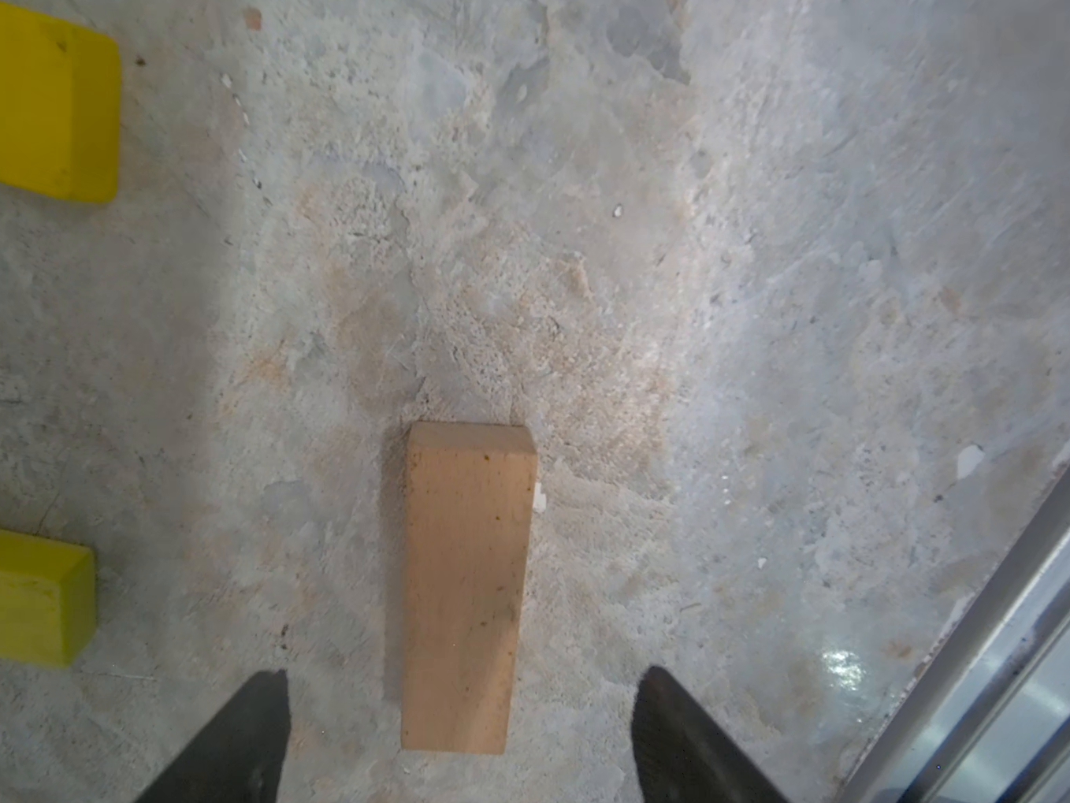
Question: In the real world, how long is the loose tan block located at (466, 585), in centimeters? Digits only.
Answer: 8.7

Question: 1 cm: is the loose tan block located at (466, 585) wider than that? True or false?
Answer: True

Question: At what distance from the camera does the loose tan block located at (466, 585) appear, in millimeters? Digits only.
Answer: 127

